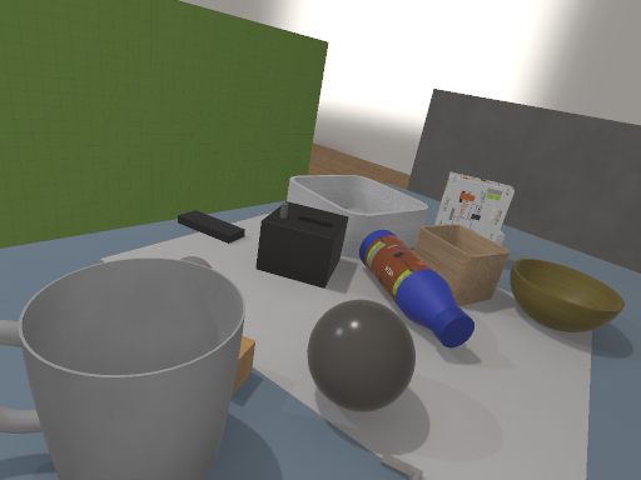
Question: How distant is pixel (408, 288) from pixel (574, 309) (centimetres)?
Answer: 15 centimeters

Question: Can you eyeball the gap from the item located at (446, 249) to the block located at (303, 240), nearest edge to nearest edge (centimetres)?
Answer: 8 centimeters

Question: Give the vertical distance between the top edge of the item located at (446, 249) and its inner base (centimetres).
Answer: 5 centimeters

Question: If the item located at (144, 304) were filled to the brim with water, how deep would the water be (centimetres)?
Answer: 8 centimeters

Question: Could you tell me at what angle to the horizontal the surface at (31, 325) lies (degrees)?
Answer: 89°

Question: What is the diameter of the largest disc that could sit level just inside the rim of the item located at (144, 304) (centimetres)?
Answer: 8 centimeters

